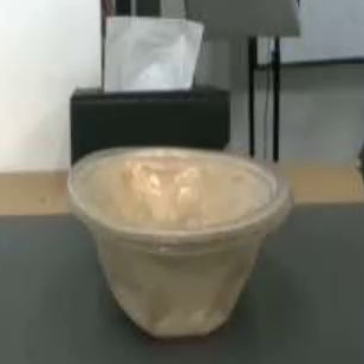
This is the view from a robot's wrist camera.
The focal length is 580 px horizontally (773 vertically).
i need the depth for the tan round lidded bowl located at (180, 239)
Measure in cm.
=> Approximately 31.8 cm.
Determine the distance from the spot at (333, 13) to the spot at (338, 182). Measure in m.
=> I get 2.357 m.
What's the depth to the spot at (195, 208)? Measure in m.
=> Depth: 0.483 m.
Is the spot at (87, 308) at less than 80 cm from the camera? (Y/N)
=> Y.
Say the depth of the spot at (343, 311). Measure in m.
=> About 0.431 m from the camera.
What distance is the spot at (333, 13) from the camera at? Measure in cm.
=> Estimated at 297.9 cm.
